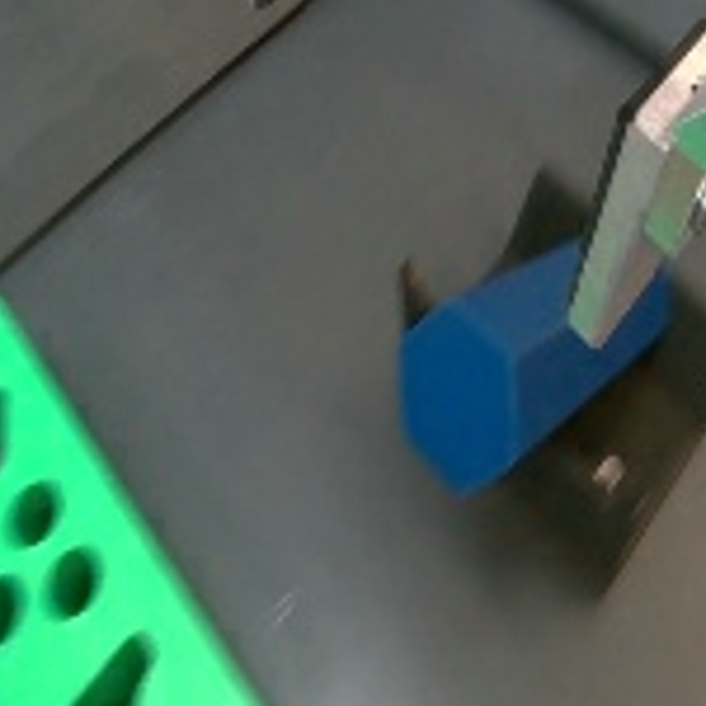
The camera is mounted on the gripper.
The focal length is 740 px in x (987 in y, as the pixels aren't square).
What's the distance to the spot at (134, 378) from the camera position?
39.7 centimeters.
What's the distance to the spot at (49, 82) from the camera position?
42.9 centimeters.
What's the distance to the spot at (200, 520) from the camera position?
36.3 centimeters.
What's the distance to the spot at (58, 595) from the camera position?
31.2 centimeters.
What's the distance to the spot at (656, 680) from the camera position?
31.2 centimeters.
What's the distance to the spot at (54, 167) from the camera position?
43.5 centimeters.
